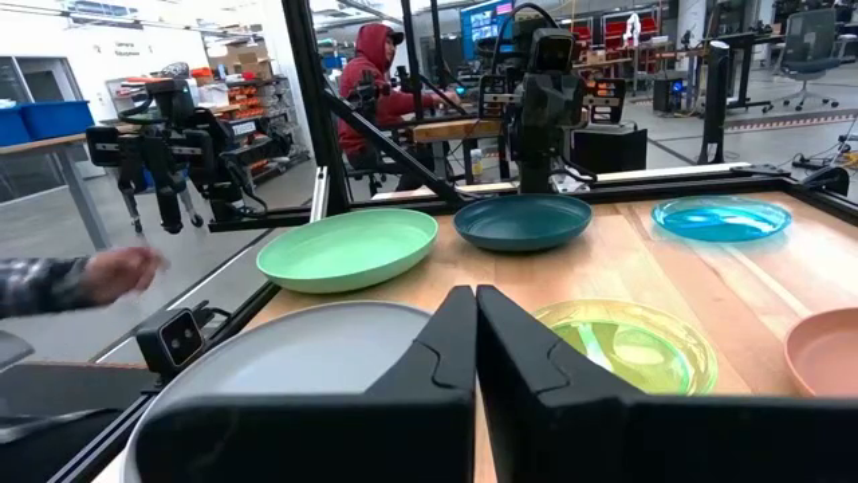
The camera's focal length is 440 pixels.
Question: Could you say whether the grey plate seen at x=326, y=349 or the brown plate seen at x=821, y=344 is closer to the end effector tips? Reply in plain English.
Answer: Should be the grey plate.

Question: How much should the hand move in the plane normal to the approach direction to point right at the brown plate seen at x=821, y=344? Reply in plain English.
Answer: Shift 300 mm right and 139 mm down.

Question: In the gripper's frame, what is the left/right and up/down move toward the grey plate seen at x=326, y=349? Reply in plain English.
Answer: Move the gripper 108 mm left and 182 mm down.

